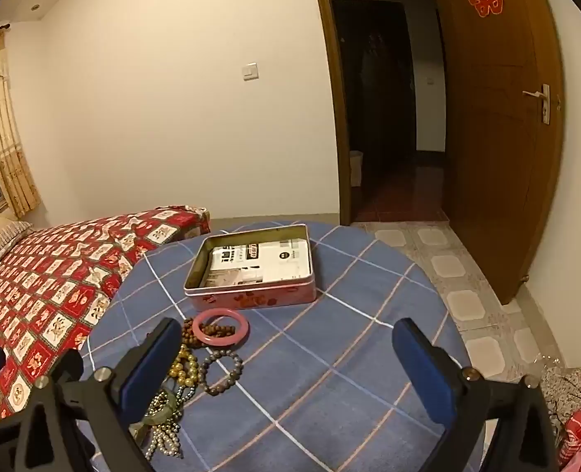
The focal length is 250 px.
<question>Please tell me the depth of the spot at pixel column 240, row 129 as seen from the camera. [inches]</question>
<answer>I'd say 55.0 in.</answer>
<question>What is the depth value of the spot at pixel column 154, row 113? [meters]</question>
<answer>Roughly 1.360 m.</answer>
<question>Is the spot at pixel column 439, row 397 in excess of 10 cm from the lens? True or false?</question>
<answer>false</answer>
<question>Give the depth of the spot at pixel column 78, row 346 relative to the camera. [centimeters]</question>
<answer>Roughly 31.0 cm from the viewpoint.</answer>
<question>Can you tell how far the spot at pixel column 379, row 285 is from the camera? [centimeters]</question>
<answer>36.0 cm from the camera.</answer>
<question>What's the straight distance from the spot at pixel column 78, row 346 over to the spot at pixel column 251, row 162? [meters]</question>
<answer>Estimated: 1.374 m.</answer>
